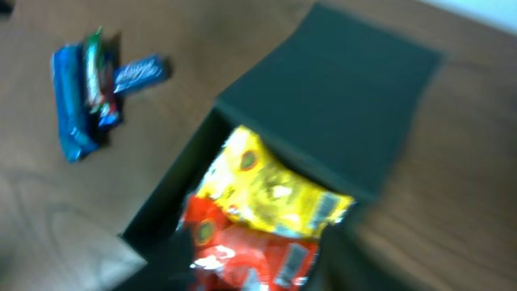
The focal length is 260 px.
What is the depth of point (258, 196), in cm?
29.8
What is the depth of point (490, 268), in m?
0.289
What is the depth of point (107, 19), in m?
0.467
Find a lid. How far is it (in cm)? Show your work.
Pixel: (325, 98)
Endpoints: (258, 64), (406, 130)
Apparent size = √((406 − 258)² + (130 − 64)²) = 162 px
Physical size ≈ 20.0 cm
Distance = focal length × physical size ÷ apparent size = 260 × 20.0 ÷ 162 = 32.1 cm
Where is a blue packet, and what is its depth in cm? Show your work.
Pixel: (77, 144)
Endpoints: (62, 48), (81, 157)
Apparent size = √((81 − 62)² + (157 − 48)²) = 111 px
Physical size ≈ 17.7 cm
Distance = focal length × physical size ÷ apparent size = 260 × 17.7 ÷ 111 = 41.5 cm
